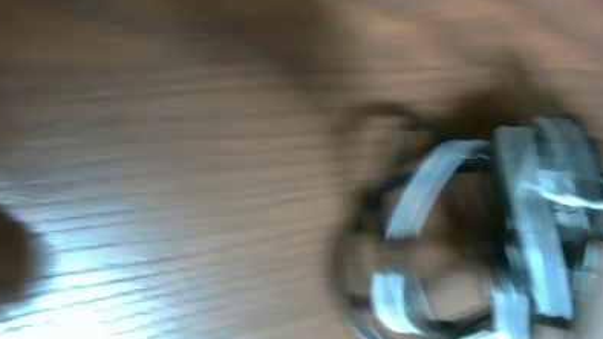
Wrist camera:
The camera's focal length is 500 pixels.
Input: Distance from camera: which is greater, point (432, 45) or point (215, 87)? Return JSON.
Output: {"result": "point (432, 45)"}
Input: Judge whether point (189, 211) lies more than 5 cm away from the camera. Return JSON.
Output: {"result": true}
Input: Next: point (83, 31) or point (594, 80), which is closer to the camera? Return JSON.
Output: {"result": "point (83, 31)"}
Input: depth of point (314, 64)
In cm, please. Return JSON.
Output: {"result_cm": 13.1}
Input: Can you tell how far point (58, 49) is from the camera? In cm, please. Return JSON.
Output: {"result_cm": 9.7}
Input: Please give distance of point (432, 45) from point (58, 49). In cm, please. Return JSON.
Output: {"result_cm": 10.4}
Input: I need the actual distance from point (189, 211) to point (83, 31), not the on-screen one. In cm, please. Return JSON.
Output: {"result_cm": 4.6}
